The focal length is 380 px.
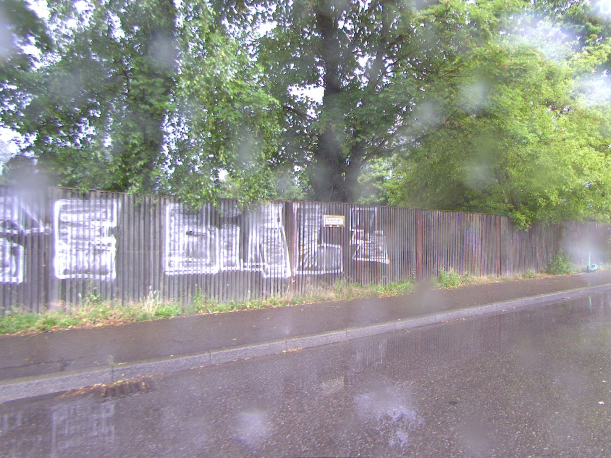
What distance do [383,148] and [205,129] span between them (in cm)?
472

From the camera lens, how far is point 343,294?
26.6 ft

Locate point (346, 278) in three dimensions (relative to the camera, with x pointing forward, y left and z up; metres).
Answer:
(8.73, -0.98, -1.12)

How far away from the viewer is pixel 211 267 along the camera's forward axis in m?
7.18

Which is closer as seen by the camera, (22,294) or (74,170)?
(22,294)

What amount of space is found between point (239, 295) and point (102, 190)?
2894 mm

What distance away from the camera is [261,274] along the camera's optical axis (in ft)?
25.0

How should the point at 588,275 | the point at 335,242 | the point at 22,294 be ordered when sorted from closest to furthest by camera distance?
the point at 22,294 < the point at 335,242 < the point at 588,275

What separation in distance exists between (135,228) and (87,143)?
1549 millimetres

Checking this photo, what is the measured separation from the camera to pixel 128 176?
6.74 m

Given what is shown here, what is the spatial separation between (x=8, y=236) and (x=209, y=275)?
9.83 feet

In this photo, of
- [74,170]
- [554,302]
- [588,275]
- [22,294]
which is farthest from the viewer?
[554,302]

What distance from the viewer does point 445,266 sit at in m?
10.6

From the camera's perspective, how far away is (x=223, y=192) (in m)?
6.58

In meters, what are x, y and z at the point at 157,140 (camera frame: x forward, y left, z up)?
(6.77, 2.58, 1.48)

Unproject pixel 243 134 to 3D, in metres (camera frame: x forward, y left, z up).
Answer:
(6.67, 1.08, 1.60)

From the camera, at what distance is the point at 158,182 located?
6.78m

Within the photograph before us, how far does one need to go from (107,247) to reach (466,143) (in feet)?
24.6

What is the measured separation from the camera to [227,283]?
7343 millimetres

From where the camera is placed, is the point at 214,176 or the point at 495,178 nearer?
the point at 214,176

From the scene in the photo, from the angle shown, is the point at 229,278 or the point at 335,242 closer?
the point at 229,278

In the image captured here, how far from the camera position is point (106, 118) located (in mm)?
6297

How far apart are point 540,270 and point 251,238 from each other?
11162mm
